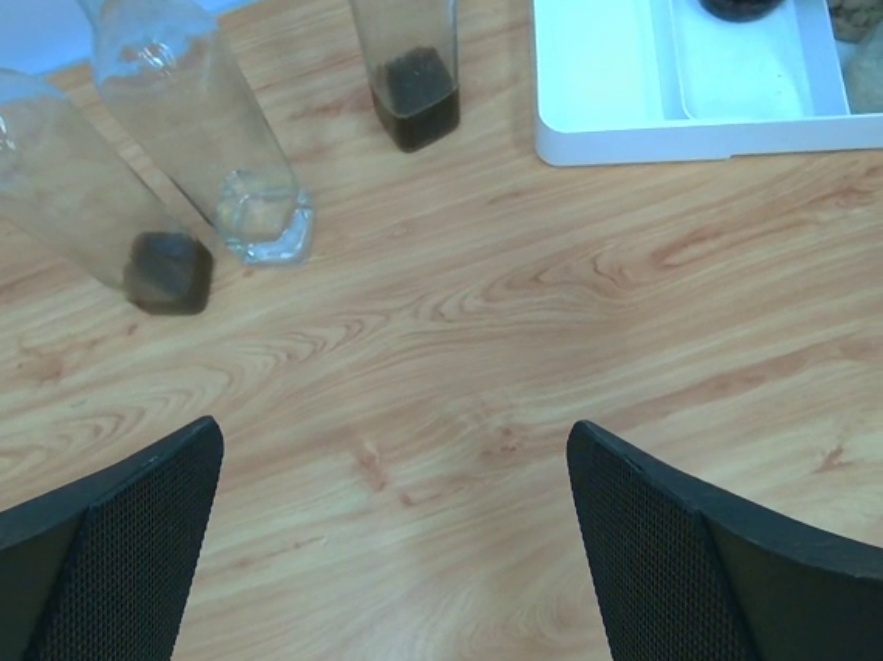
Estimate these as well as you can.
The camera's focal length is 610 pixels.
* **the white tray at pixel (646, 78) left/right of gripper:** Right
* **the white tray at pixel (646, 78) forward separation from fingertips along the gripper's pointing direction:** 14.6 inches
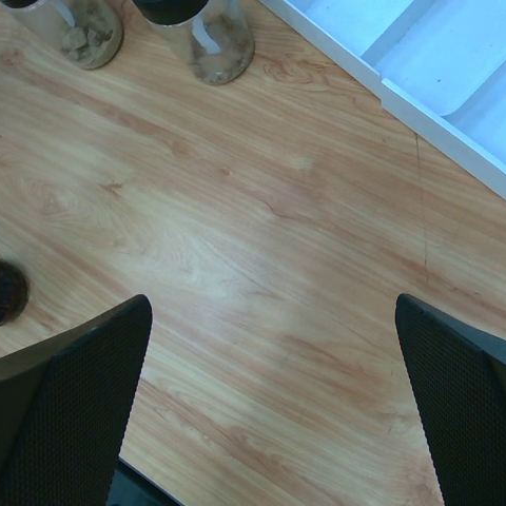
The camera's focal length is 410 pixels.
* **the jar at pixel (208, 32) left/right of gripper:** Left
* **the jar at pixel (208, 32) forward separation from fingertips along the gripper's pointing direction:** 9.2 inches
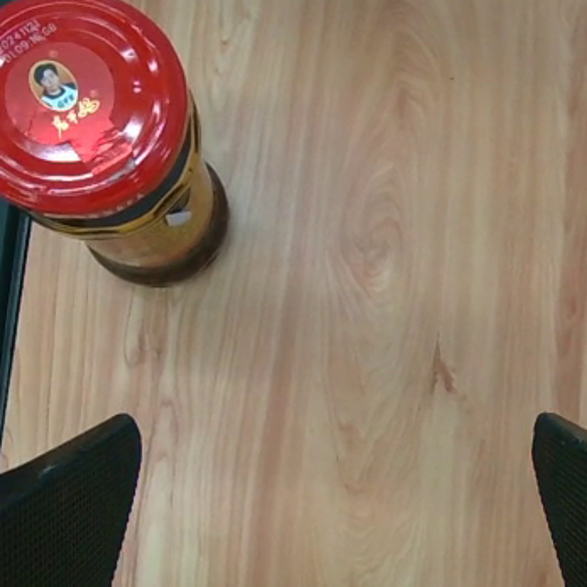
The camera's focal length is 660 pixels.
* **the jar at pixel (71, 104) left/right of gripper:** Left
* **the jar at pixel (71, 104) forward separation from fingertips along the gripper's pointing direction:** 3.4 inches
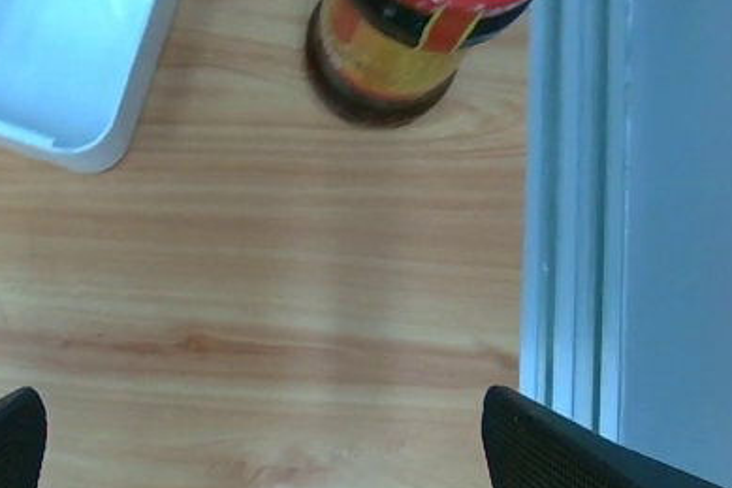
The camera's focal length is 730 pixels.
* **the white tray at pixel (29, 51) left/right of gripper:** Left
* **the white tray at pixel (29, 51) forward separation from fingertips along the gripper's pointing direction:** 8.2 inches
